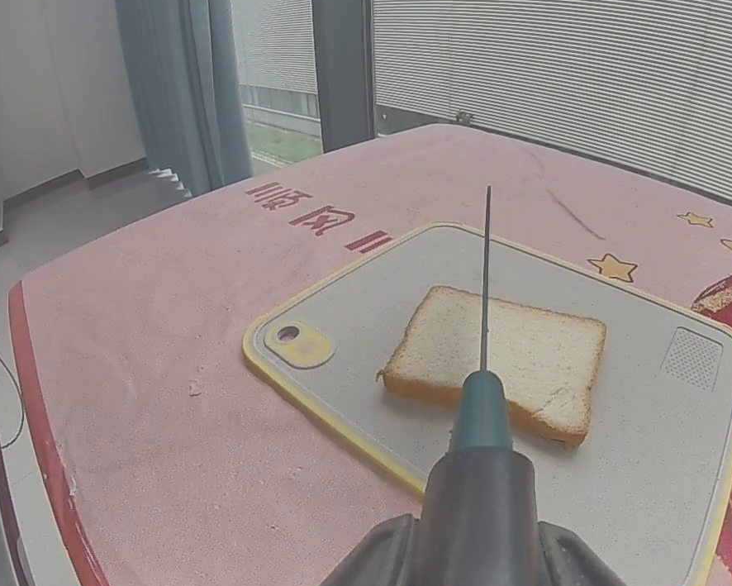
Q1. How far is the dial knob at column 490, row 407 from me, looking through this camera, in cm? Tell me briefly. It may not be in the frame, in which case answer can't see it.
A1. can't see it

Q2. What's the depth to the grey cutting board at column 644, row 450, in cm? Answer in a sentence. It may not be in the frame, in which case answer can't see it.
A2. As far as I can tell, the grey cutting board at column 644, row 450 is 15.6 cm from the camera.

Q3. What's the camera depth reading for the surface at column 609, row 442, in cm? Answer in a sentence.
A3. The depth of the surface at column 609, row 442 is 16.4 cm.

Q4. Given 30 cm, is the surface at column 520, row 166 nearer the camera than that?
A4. nope

